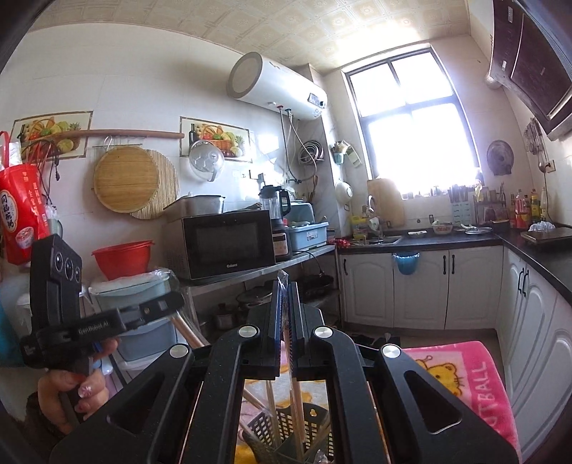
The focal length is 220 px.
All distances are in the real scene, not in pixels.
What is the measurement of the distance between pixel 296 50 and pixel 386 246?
2.018 m

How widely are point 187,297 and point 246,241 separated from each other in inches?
13.76

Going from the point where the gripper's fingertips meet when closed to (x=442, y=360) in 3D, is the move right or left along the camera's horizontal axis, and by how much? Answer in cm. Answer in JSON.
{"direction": "right", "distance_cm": 42.6}

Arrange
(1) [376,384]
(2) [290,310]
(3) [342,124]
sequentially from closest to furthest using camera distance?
(1) [376,384]
(2) [290,310]
(3) [342,124]

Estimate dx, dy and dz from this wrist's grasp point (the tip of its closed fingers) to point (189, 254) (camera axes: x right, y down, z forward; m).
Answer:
(-0.384, 0.042, 0.704)

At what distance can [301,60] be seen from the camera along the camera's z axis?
70.06 inches

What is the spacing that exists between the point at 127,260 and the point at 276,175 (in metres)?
1.363

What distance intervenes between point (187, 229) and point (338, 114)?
201.5 centimetres

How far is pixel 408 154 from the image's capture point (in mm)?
1747

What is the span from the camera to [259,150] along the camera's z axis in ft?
5.416

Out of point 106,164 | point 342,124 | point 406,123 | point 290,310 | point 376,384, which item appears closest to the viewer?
point 376,384

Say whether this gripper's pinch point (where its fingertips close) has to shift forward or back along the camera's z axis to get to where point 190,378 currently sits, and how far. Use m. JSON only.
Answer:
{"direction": "back", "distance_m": 0.069}

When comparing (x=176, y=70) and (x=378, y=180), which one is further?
(x=378, y=180)

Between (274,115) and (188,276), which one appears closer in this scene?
(188,276)

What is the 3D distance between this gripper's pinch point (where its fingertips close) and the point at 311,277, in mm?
1637

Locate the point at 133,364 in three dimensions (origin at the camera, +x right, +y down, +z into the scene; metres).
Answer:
(-0.597, 0.515, 0.602)

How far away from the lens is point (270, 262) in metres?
0.984

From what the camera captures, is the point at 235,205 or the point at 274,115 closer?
the point at 235,205

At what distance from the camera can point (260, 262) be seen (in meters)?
0.969

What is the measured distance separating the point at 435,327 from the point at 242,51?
2832mm

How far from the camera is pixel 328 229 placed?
1.760m

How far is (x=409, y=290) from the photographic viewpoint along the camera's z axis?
1.301 meters

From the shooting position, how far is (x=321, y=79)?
2.011m

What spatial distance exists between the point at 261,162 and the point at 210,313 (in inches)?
45.65

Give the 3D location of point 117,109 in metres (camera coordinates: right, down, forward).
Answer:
(-0.954, -0.719, 0.826)

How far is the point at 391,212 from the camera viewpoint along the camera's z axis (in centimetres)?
180.8

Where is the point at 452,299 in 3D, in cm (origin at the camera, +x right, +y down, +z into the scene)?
(111.1, 42.8, 109.1)
